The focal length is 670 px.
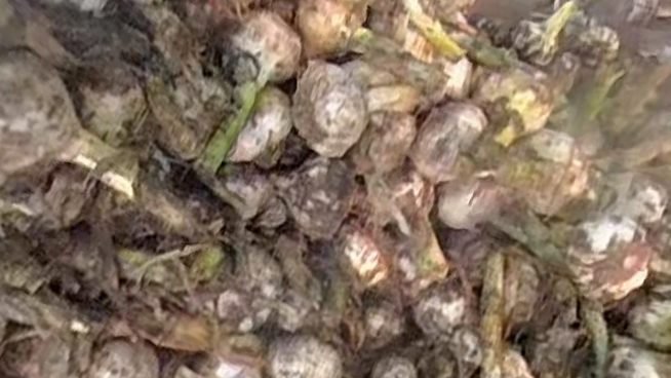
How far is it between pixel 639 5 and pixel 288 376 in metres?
0.69

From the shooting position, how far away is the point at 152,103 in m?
0.33

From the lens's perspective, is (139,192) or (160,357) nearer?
(139,192)

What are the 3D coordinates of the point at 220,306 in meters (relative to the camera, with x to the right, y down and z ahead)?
(-0.072, 0.074, 0.422)

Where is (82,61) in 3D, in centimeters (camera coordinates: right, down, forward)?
(-11.2, -5.7, 29.9)

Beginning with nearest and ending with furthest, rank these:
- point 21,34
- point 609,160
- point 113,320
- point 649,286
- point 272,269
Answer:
point 21,34
point 113,320
point 272,269
point 649,286
point 609,160

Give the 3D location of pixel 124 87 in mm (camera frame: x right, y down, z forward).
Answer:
(-100, -48, 320)

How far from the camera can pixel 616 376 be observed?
19.28 inches

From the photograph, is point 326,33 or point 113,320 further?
point 326,33

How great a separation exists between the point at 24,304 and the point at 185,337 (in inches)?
5.78

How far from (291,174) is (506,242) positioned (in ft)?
0.66

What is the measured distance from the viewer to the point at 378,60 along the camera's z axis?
441mm

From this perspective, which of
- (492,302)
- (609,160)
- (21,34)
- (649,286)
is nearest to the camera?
(21,34)

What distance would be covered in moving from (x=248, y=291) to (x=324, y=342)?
0.238 ft

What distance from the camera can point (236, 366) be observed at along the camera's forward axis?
1.421 ft

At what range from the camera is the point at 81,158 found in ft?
0.96

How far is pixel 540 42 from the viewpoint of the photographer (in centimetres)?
74.7

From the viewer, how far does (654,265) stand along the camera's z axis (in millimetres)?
536

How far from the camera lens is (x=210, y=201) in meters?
0.41

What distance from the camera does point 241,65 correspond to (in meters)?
0.42

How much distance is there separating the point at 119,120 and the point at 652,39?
786mm

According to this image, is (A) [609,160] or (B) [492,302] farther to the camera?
(A) [609,160]

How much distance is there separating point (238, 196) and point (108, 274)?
0.10m
